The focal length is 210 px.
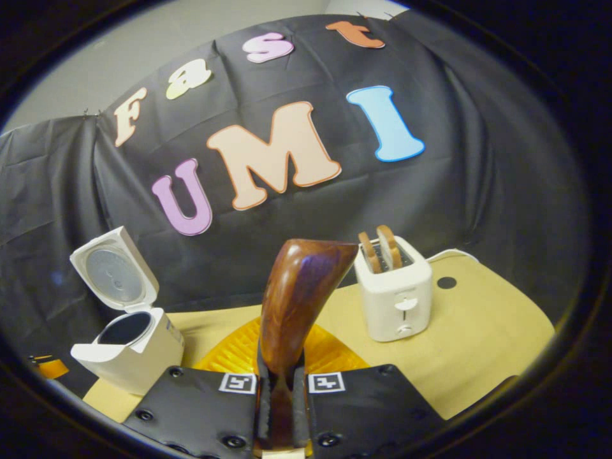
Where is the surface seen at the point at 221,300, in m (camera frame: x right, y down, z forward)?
(-0.334, 0.327, 0.725)

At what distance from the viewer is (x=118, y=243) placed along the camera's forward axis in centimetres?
33.0

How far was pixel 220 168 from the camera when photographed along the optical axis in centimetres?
62.1

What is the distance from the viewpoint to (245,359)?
7.8 centimetres

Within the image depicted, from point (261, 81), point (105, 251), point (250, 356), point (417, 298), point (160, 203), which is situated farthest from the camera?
point (160, 203)

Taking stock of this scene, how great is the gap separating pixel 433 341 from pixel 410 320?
9.2cm

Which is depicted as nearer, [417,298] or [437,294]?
[417,298]

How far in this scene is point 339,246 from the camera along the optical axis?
0.076 m

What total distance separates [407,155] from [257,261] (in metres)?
0.651

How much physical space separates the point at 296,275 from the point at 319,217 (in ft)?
1.910

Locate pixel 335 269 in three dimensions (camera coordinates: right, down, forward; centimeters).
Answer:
(1.1, 1.7, 7.3)

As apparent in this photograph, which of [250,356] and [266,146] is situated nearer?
[250,356]

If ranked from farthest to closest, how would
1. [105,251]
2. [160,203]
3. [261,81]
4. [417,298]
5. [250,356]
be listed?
[160,203], [261,81], [105,251], [417,298], [250,356]

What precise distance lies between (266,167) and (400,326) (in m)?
0.606

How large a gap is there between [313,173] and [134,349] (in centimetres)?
71.0

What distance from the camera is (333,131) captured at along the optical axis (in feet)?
1.918

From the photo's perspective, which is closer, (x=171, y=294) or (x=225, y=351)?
(x=225, y=351)

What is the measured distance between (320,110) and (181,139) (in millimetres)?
525

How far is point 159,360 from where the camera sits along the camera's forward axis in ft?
0.850

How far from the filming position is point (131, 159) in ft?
2.042

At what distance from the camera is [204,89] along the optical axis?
1.800ft

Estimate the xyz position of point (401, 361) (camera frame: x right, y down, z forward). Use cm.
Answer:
(18.8, 27.0, 27.3)

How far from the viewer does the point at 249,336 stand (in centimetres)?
9.9
